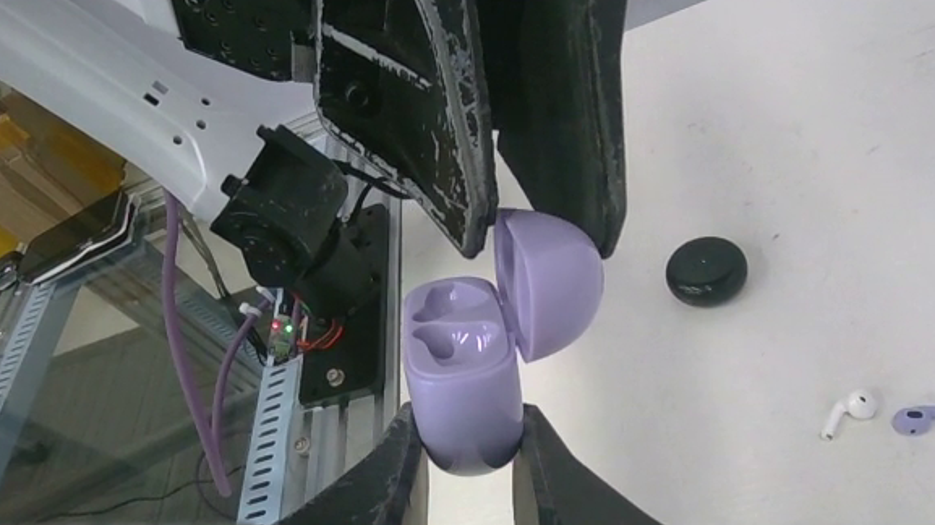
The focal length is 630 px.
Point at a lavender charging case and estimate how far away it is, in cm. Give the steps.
Position in the image: (469, 329)
Edge pixels: (423, 440), (552, 217)
Apparent size = √((552 − 423)² + (440 − 217)²) = 258 px
Physical size ≈ 4.8 cm
Depth = focal length × physical size / apparent size = 630 × 4.8 / 258 = 11.7 cm
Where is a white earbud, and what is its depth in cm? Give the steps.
Position in the image: (861, 404)
Edge pixels: (825, 424), (873, 398)
Apparent size = √((873 − 825)² + (424 − 398)²) = 55 px
Physical size ≈ 2.7 cm
Depth = focal length × physical size / apparent size = 630 × 2.7 / 55 = 30.9 cm
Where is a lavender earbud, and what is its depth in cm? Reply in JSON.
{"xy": [911, 420], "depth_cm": 30.6}
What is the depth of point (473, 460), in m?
0.115
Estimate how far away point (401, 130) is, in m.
0.152
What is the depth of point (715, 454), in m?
0.346
